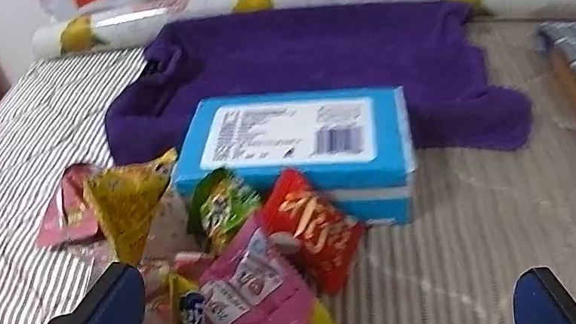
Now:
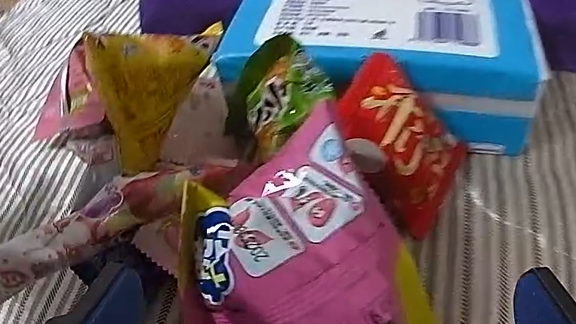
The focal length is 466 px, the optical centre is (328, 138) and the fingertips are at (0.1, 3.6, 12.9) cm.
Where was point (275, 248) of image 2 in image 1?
[231, 310]
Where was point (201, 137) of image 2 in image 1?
[170, 237]
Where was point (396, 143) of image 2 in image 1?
[305, 232]
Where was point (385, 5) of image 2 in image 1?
[293, 126]
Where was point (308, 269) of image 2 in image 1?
[253, 321]
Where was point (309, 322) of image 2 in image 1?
out of view
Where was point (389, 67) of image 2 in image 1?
[297, 178]
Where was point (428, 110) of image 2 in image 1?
[329, 204]
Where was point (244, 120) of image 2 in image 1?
[200, 224]
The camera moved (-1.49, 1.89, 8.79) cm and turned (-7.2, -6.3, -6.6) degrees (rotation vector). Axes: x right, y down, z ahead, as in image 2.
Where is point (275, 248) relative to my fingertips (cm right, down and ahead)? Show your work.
In image 1: (231, 310)
Lens distortion: too large to triangulate
Depth by eye ≈ 12.8 cm
Right of the camera = (x - centre x) · depth / focal length = (275 - 328) · 12.8 / 466 = -1.5 cm
Down from the camera = (y - centre y) · depth / focal length = (248 - 138) · 12.8 / 466 = 3.0 cm
From the fingertips = (right, down, depth) - fingertips = (-1.5, 3.0, 12.8) - (0.1, 3.6, 12.9) = (-1.6, -0.6, -0.1) cm
Between the fingers? yes
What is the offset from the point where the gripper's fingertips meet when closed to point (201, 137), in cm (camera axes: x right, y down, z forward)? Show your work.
In image 1: (170, 237)
Lens distortion: too large to triangulate
Depth by eye ≈ 23.0 cm
Right of the camera = (x - centre x) · depth / focal length = (201 - 328) · 23.0 / 466 = -6.3 cm
Down from the camera = (y - centre y) · depth / focal length = (137 - 138) · 23.0 / 466 = 0.0 cm
From the fingertips = (right, down, depth) - fingertips = (-6.3, 0.0, 23.0) - (0.1, 3.6, 12.9) = (-6.4, -3.6, 10.1) cm
Between the fingers? no
